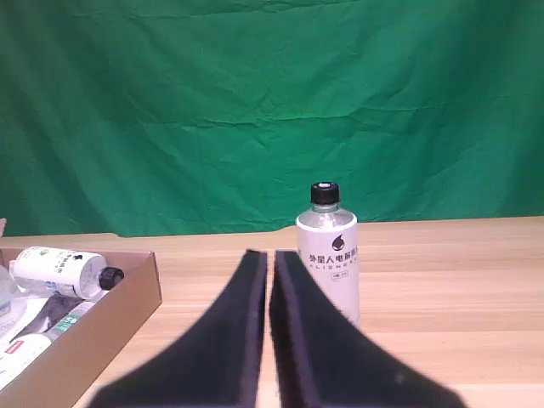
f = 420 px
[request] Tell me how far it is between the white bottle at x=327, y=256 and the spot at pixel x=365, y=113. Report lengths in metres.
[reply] 0.614
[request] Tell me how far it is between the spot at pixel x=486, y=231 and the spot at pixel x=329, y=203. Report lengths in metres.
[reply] 0.442
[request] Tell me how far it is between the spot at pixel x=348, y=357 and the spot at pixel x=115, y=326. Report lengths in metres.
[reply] 0.490
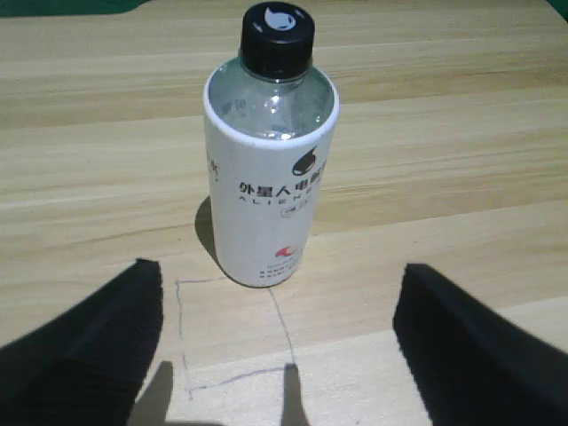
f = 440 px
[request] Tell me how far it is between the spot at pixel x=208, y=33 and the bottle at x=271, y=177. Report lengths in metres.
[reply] 0.339
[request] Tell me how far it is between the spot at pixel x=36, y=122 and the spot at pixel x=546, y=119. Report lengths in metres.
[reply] 0.486
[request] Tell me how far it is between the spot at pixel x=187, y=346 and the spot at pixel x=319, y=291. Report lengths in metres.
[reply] 0.097
